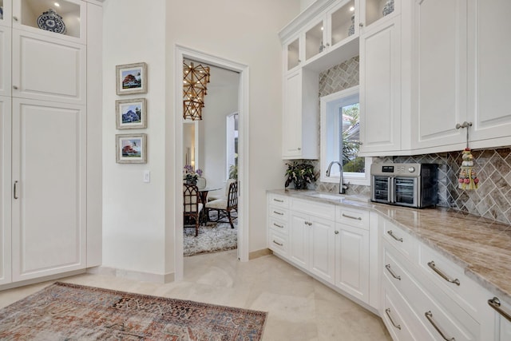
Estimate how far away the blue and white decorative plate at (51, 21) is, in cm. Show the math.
Edges: (36, 23), (64, 23)
Actual size ~ 29.7 cm
Size in pixels = 64 - 36 = 28 px
Focal length ~ 230 px
Distance from the camera = focal length * actual size / size in pixels = 230 * 29.7 / 28 = 244.0 cm
